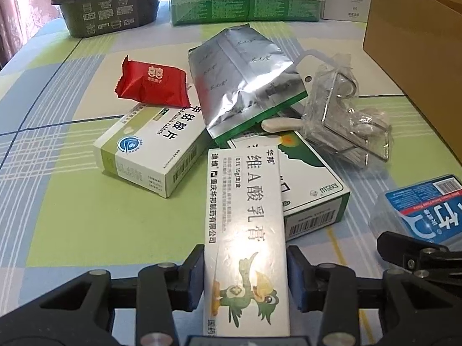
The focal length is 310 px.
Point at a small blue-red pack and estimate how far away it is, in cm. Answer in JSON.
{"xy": [437, 210], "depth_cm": 17.5}
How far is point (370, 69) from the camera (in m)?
0.381
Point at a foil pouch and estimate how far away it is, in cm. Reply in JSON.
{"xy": [244, 82], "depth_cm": 23.4}
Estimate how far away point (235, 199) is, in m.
0.150
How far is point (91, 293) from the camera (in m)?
0.076
